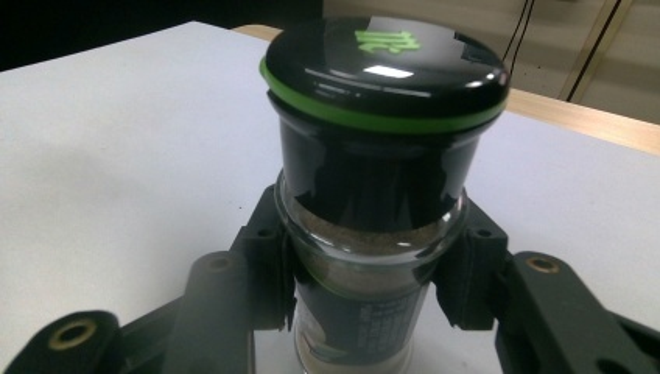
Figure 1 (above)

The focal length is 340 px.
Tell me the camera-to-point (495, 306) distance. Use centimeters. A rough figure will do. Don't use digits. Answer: Seven centimetres.
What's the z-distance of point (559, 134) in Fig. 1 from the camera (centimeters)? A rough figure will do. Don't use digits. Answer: Twenty-four centimetres.
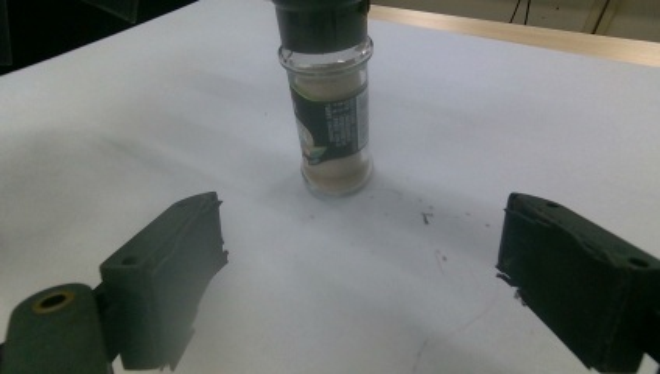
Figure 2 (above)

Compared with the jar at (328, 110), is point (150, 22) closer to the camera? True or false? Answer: False.
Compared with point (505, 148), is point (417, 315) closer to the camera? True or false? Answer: True.
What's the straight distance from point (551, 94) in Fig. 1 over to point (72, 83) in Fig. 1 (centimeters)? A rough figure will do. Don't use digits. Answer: One hundred thirty-seven centimetres.
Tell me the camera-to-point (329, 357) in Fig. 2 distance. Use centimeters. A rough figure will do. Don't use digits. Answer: Thirteen centimetres.
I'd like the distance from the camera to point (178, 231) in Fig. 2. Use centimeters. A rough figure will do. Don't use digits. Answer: Seven centimetres.
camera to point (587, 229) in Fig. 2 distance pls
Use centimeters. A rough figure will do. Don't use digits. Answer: Seven centimetres.
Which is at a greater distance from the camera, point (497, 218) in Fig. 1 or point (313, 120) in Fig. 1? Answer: Point (497, 218) in Fig. 1.
